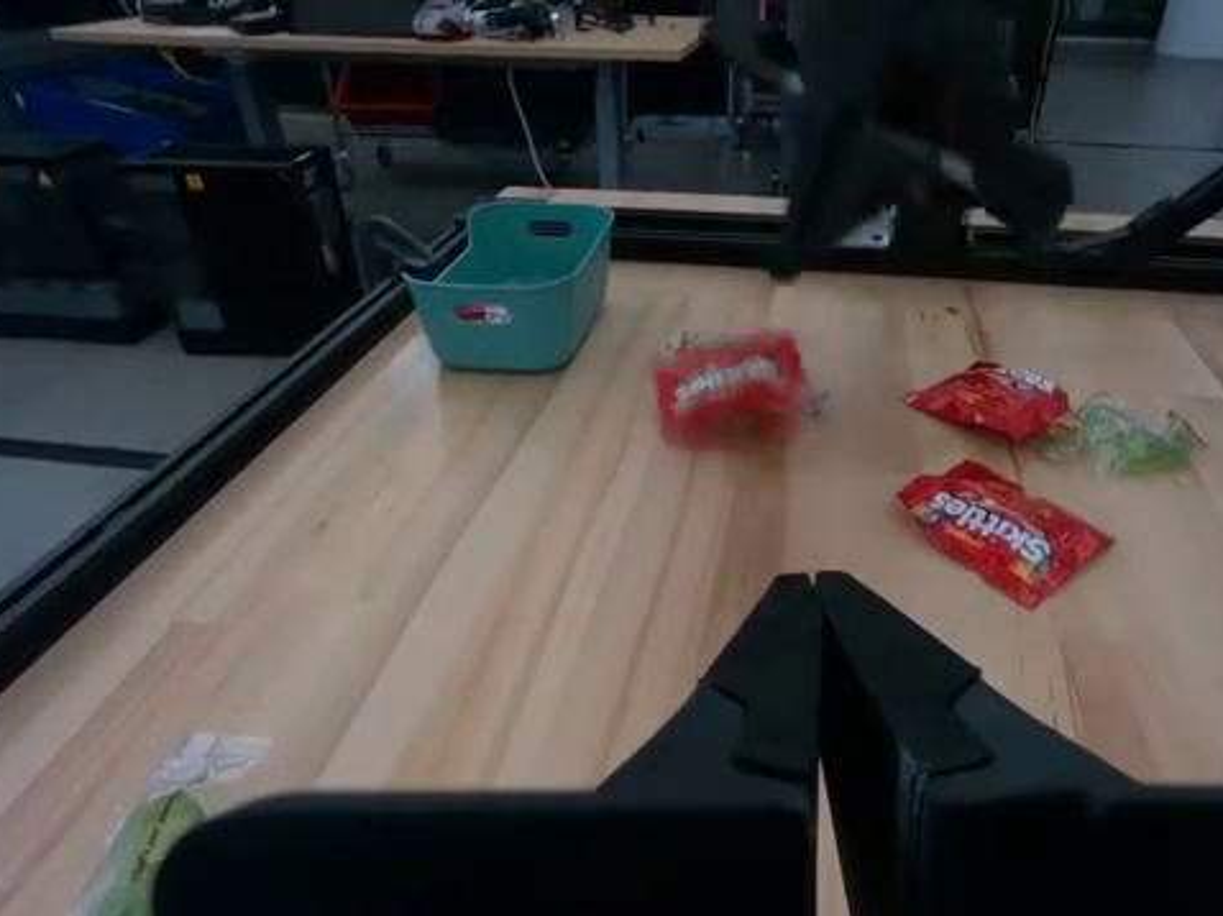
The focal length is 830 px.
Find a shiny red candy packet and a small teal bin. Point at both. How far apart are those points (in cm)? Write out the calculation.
Shiny red candy packet: at (1001, 528), depth ≈ 36.2 cm
Small teal bin: at (510, 303), depth ≈ 46.4 cm
Offset across the image ≈ 26.9 cm
Depth offset = 46.4 - 36.2 = 10.2 cm
Total distance = √(offset across the image² + depth offset²) = √(26.9² + 10.2²) = 28.8 cm
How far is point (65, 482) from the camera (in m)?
1.807
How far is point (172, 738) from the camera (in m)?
0.282
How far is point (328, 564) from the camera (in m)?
0.356
